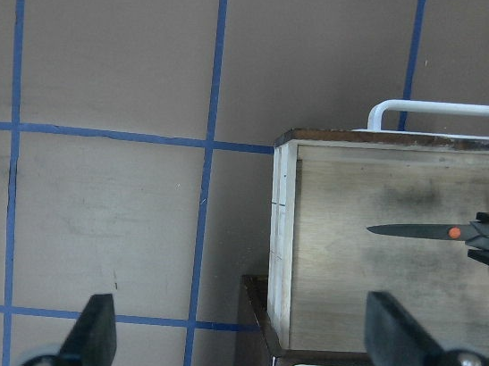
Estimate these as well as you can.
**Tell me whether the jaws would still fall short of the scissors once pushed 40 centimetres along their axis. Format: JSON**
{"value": false}

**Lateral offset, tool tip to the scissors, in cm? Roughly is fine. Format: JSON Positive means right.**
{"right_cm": 22}

